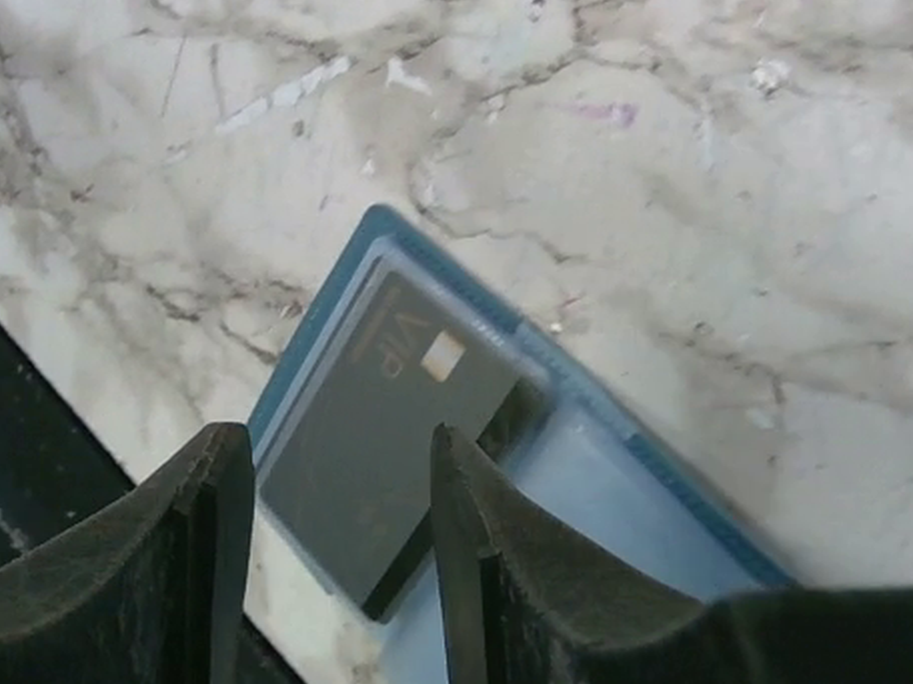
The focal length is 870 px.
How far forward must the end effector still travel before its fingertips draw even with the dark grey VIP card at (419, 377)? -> Approx. 5.7 cm
